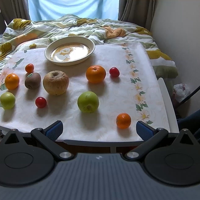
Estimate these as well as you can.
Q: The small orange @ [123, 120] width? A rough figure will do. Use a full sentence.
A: To grasp the small orange @ [123, 120], the gripper must open about 35 millimetres.
